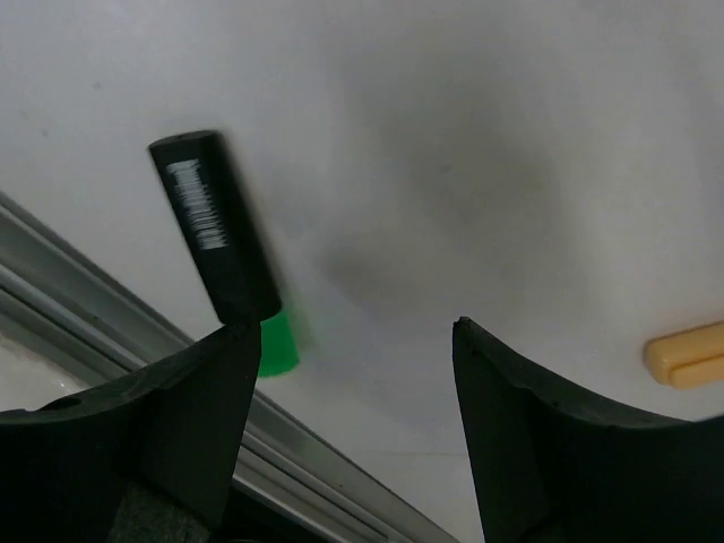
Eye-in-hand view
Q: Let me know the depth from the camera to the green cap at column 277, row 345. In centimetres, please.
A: Around 19.3 cm.
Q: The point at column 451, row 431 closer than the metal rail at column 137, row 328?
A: No
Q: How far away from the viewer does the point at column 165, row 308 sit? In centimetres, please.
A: Maybe 19.7 cm.
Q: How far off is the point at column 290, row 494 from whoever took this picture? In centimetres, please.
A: That's 28.1 cm.
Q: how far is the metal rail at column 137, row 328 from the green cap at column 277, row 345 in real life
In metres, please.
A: Looks like 0.071 m.
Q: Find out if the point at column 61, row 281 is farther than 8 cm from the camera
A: Yes
